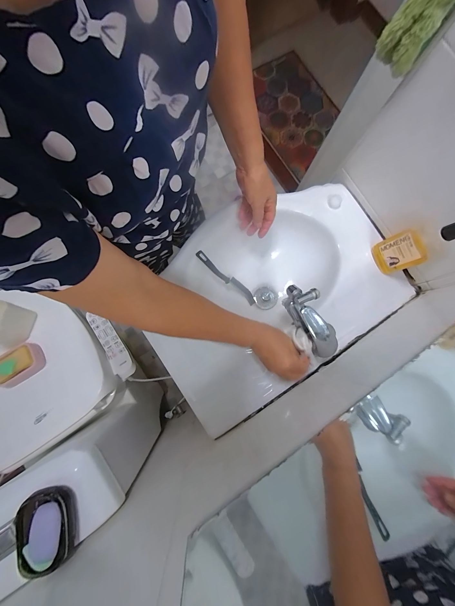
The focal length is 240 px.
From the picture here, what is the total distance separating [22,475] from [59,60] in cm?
74.0

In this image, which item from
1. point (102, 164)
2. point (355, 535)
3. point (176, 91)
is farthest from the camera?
point (355, 535)

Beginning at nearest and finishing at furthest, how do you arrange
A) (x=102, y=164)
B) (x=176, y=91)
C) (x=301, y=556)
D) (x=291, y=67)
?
(x=102, y=164)
(x=176, y=91)
(x=301, y=556)
(x=291, y=67)

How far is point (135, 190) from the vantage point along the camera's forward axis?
240 mm

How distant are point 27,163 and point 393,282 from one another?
26.21 inches

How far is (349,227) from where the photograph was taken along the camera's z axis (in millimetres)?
574

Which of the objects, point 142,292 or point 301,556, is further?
point 301,556

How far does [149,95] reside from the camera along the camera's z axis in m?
0.225

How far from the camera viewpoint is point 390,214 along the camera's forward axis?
536mm

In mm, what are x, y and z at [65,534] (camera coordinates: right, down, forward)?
(-271, 387, 400)

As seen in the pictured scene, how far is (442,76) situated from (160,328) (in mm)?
548

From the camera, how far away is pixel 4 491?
19.28 inches

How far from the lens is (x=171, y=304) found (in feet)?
1.086

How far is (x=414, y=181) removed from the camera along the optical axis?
46.6 centimetres

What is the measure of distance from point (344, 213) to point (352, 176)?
0.266 ft

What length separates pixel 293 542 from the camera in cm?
47.4

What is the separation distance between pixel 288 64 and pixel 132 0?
1977 mm

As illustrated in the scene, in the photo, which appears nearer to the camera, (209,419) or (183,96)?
(183,96)

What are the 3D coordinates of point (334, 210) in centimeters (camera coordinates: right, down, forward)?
(25.5, -22.1, 57.1)

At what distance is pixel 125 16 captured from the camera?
18.0cm

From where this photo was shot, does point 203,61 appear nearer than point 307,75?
Yes

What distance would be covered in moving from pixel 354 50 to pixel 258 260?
1918 mm

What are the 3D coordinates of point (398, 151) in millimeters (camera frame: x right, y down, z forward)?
(329, -291, 459)
